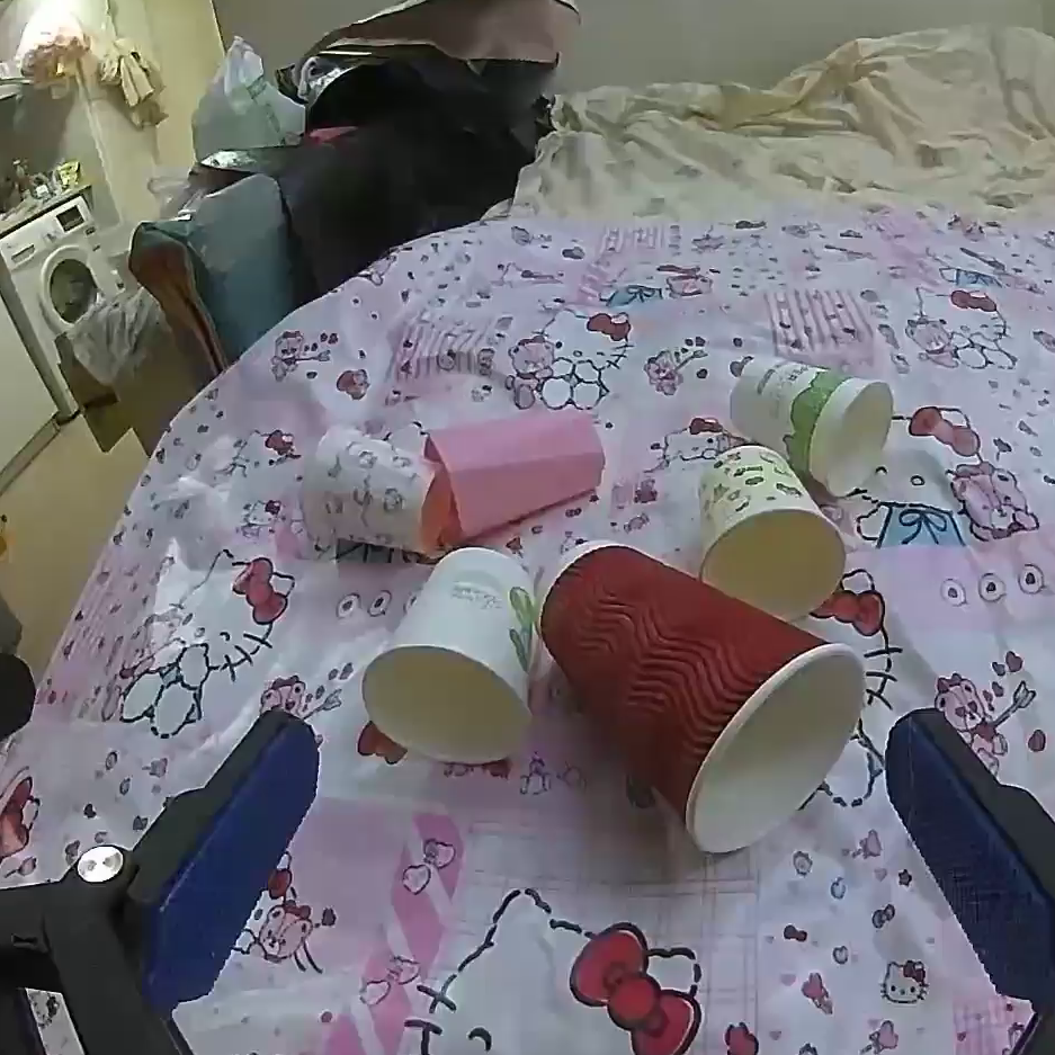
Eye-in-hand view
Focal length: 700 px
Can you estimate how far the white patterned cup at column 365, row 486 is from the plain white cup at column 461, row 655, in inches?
I'd say 6.1 in.
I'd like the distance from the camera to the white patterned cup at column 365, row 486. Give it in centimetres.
Somewhere near 37.0 cm.
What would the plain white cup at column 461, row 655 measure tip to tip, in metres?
Approximately 0.098 m.
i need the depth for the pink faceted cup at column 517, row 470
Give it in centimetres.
That's 39.3 cm.
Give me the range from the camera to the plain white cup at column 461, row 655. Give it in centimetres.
About 25.4 cm.
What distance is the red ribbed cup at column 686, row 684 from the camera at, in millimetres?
Looks like 223 mm.
